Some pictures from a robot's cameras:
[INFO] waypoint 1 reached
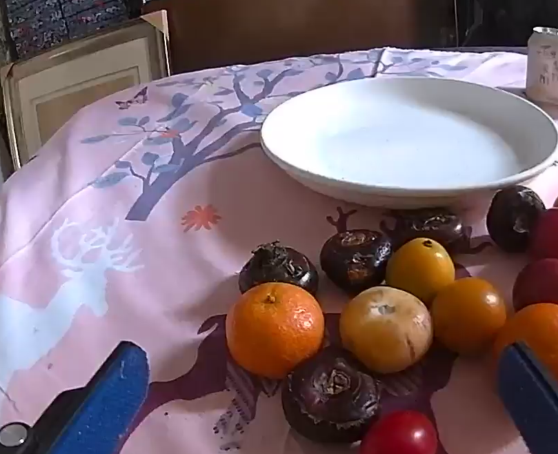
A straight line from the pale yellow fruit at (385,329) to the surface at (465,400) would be 5.2 cm long.
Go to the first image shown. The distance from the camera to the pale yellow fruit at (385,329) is 17.6 cm.
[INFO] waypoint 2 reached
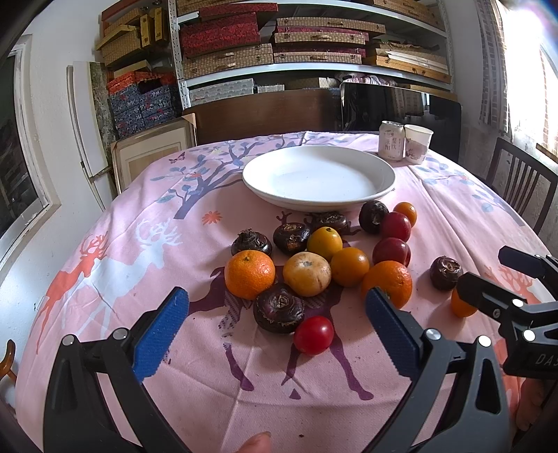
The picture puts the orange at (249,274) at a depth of 17.5 cm.
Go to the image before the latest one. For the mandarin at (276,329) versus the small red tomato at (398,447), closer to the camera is the small red tomato.
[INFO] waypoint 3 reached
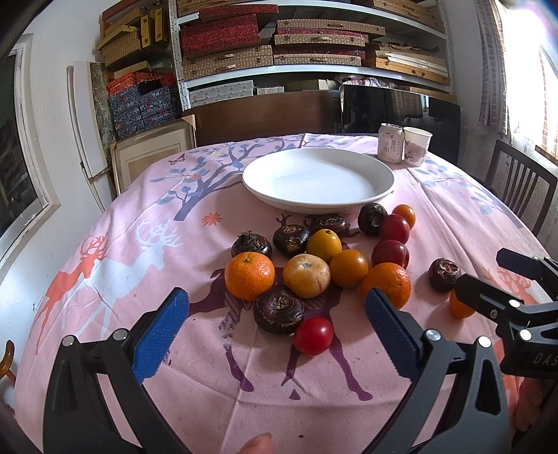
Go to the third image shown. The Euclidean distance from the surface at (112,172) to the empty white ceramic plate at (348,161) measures 154.0 cm.
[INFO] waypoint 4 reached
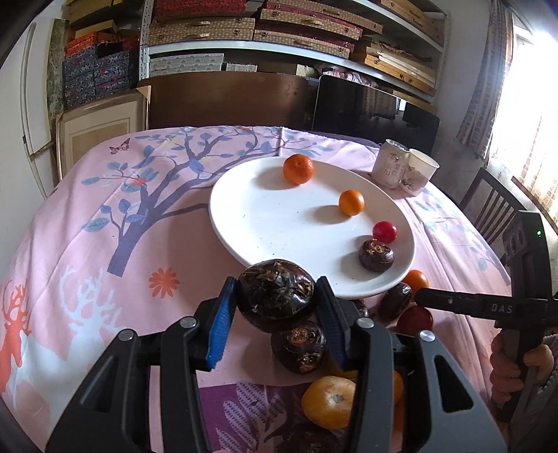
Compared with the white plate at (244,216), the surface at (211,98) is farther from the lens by 64.2 cm.
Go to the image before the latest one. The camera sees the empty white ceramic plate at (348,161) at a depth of 41.3 cm.
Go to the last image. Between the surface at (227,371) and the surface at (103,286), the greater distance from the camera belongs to the surface at (103,286).
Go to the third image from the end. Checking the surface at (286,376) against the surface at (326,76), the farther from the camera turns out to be the surface at (326,76).
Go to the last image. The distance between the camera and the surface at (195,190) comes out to 28.9 cm.
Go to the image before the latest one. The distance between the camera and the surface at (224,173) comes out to 44.7 cm.
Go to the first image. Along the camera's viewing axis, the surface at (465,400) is 16.7 cm out.
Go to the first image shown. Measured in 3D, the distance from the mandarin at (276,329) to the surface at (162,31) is 119.2 cm.
